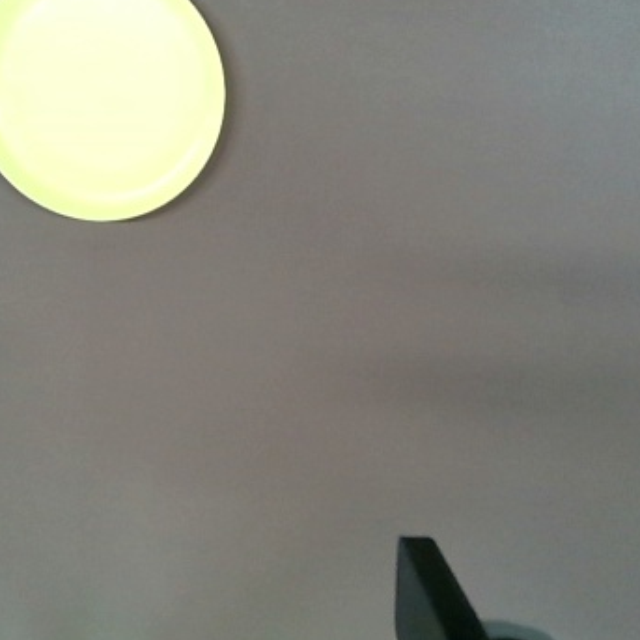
Prompt: camera view, up or down, to get the fingers pointed at the yellow plate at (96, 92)
Response: up

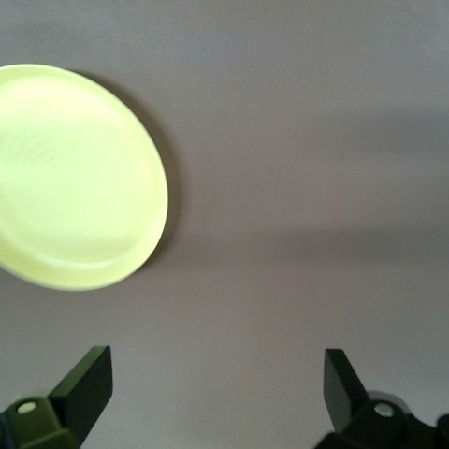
Prompt: camera view, up or down, to get the fingers pointed at the yellow plate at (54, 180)
Response: up

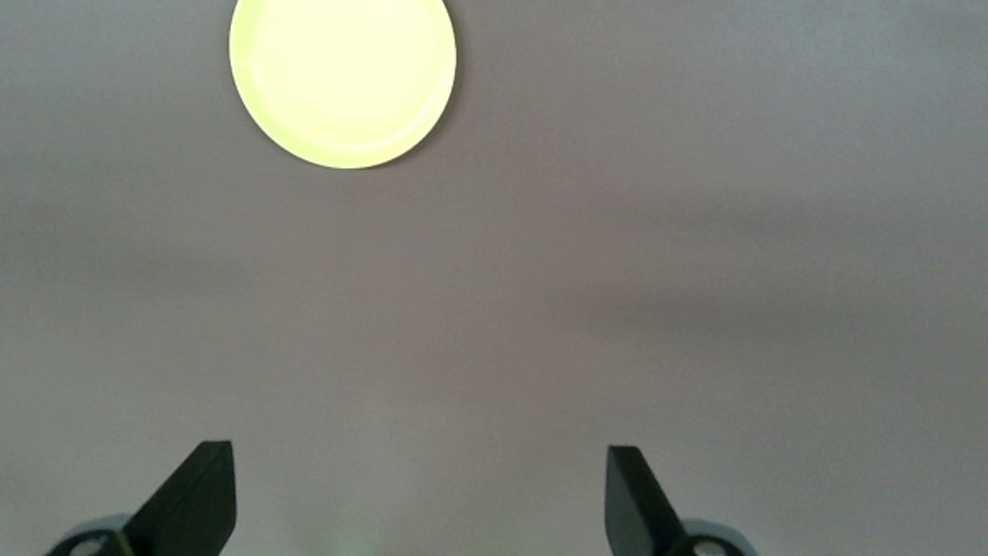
Prompt: camera view, up or down, to get the fingers pointed at the yellow plate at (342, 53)
Response: up

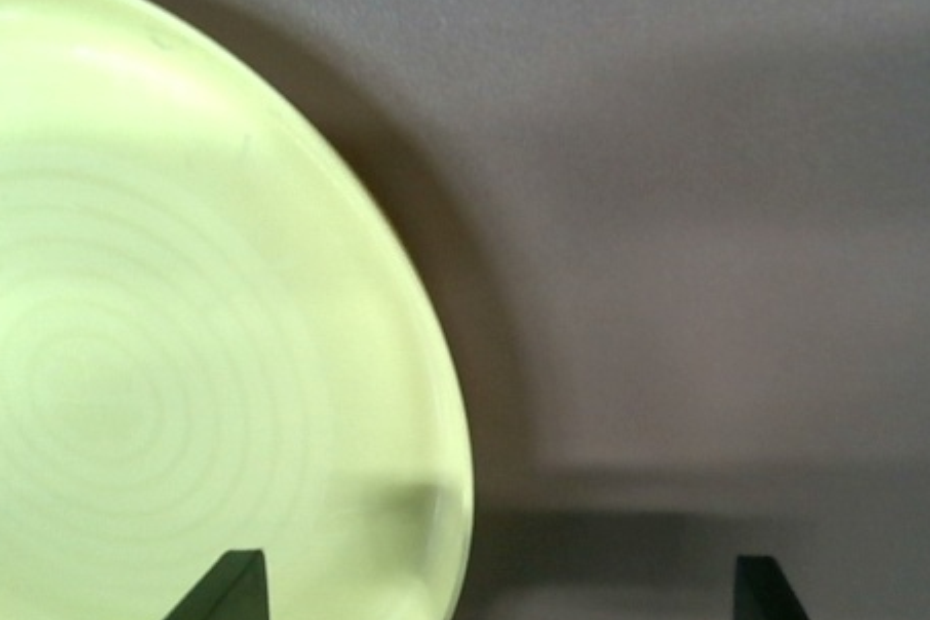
Prompt: camera view, up or down, to get the fingers pointed at the yellow plate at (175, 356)
Response: up

